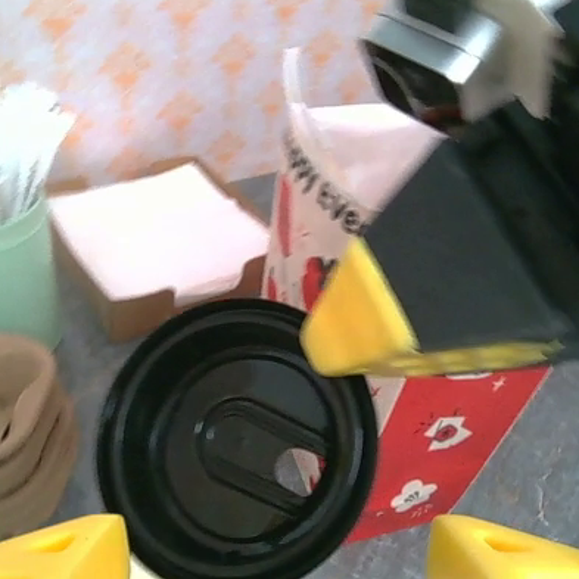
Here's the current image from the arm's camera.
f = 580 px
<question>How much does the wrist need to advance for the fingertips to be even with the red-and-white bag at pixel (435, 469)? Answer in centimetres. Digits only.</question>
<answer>25.6</answer>
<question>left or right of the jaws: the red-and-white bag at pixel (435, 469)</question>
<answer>right</answer>
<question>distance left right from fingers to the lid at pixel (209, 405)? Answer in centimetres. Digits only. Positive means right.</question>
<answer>-2.2</answer>
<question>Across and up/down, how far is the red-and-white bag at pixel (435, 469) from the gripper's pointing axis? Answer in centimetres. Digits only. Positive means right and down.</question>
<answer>11.1, 19.6</answer>
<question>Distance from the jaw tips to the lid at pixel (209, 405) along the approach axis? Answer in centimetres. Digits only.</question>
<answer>8.7</answer>
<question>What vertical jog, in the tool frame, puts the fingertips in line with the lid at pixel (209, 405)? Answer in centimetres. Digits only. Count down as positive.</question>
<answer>3.2</answer>
